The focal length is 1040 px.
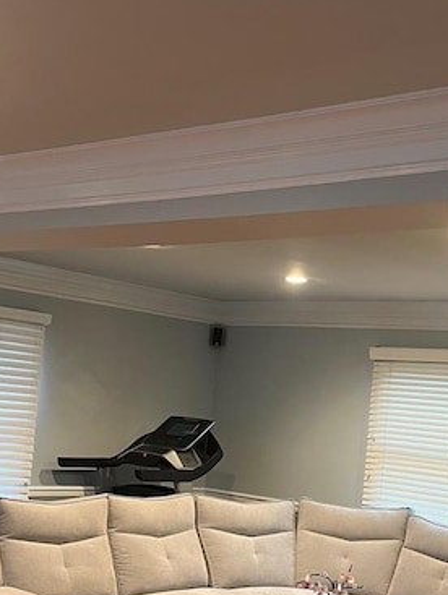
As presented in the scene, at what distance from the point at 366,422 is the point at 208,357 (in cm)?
161

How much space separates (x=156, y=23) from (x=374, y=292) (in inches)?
190

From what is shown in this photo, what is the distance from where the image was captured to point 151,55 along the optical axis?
2.86 metres

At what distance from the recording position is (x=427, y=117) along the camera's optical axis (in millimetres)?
2969

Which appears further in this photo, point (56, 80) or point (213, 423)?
point (213, 423)

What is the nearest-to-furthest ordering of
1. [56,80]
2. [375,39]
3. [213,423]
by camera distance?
[375,39]
[56,80]
[213,423]

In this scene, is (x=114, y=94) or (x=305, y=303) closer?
(x=114, y=94)

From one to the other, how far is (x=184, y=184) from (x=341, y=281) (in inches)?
130

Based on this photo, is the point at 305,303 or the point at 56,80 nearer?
the point at 56,80

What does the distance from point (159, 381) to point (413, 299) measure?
2159 mm

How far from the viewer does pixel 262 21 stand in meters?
2.55

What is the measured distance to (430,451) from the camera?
7.47 meters

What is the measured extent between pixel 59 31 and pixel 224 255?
10.9 feet

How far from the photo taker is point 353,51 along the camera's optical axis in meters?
2.68

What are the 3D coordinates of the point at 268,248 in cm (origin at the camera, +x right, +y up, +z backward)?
(24, 26, -562)

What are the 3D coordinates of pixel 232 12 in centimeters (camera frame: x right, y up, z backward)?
(2, 68, -251)

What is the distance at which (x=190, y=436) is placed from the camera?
24.8 feet

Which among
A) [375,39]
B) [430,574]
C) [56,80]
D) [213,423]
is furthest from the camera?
[213,423]

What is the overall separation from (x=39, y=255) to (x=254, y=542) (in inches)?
94.3

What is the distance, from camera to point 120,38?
9.04ft

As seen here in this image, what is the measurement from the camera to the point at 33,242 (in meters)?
4.35

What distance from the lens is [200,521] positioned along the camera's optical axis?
6.96m

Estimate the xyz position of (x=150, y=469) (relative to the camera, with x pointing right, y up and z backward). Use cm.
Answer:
(-53, -124, -747)
